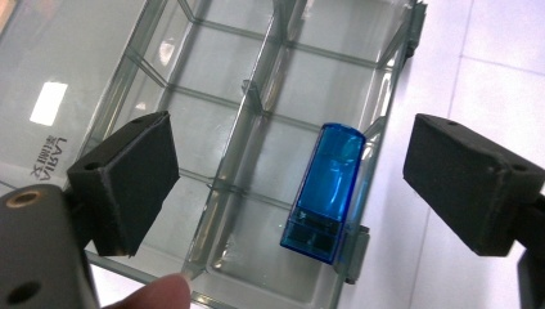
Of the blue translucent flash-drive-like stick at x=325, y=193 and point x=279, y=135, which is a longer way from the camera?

That's point x=279, y=135.

